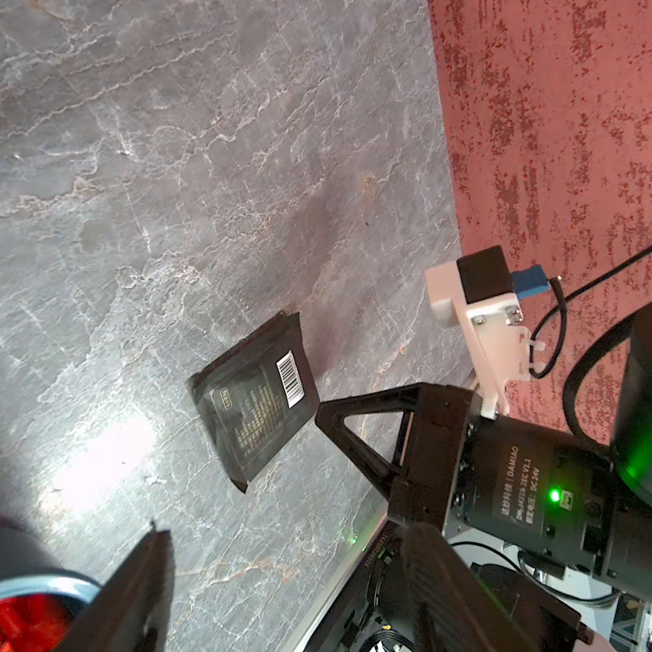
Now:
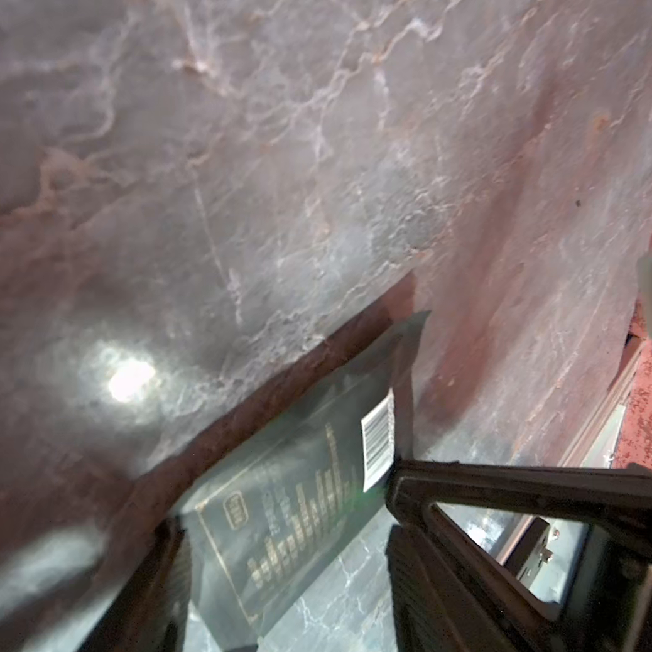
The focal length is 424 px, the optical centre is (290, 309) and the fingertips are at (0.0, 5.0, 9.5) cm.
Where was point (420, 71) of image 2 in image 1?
[227, 153]
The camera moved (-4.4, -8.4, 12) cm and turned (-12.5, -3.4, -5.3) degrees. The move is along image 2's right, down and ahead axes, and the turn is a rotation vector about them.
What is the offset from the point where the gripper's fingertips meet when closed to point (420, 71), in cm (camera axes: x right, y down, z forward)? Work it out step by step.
Match in image 1: (227, 153)
Lens distortion: small
Corrected for the turn = (227, 153) rotated by (12.5, 3.4, 5.3) degrees = (268, 34)
Shift in x = 268 - 420 = -152 px
Pixels from centre = 268 - 290 = -22 px
Depth = (focal length × move right - pixels from centre × move ahead) / shift = (424 × (-4.4) - (-22) × 12) / (-152) = (-1865.6 - (-264)) / (-152) = -1601.6 / (-152) = 10.5 cm
Right of the camera ≈ 3.3 cm
Down from the camera ≈ -5.5 cm
Offset = (right, down, depth) - fingertips = (3.3, -5.5, 10.5) - (0.0, 5.0, 9.5) = (3.3, -10.5, 1.0) cm
Would the fingertips close on that exact spot? no
